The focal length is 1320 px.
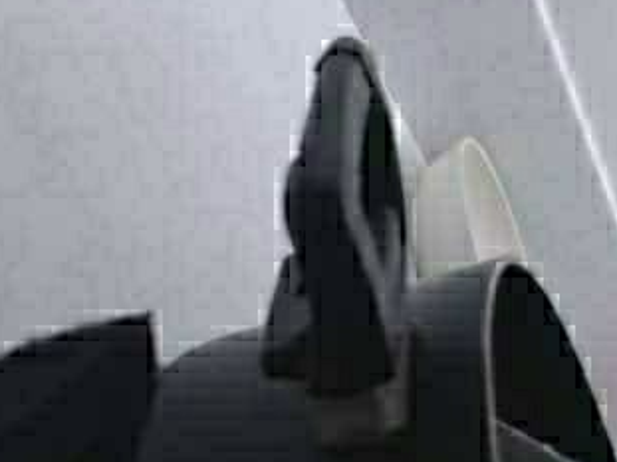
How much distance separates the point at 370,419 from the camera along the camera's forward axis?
28.3 centimetres

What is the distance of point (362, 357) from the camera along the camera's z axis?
269mm

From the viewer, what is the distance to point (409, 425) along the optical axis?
288 millimetres

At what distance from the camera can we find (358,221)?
0.26 meters

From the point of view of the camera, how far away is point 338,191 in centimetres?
24.4

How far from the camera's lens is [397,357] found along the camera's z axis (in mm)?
279
